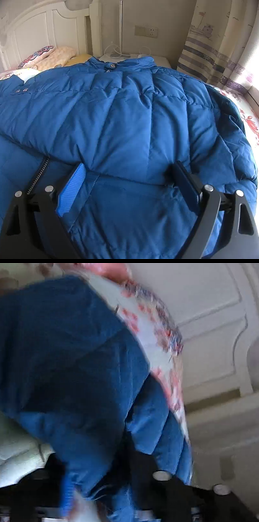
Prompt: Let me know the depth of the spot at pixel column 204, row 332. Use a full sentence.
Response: The spot at pixel column 204, row 332 appears at a camera distance of 883 mm.

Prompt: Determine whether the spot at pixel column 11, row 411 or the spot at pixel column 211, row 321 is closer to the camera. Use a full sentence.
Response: Of the spot at pixel column 11, row 411 and the spot at pixel column 211, row 321, the camera is closer to the spot at pixel column 11, row 411.

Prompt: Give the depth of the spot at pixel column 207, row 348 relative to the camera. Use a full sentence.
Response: The distance from the camera to the spot at pixel column 207, row 348 is 897 mm.

